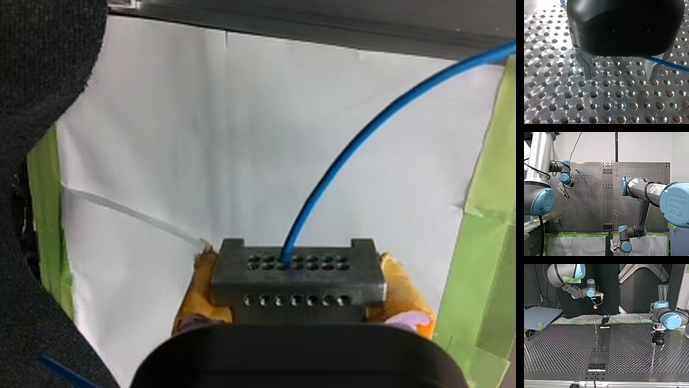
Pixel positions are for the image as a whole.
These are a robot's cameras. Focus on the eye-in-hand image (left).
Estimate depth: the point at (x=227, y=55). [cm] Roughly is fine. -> 36 cm
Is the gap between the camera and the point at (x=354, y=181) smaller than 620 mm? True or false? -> true
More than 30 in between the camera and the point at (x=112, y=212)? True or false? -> false
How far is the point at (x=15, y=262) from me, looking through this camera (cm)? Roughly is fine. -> 54 cm
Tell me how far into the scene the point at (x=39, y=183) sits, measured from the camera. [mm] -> 520 mm
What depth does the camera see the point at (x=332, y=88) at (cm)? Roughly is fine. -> 33 cm
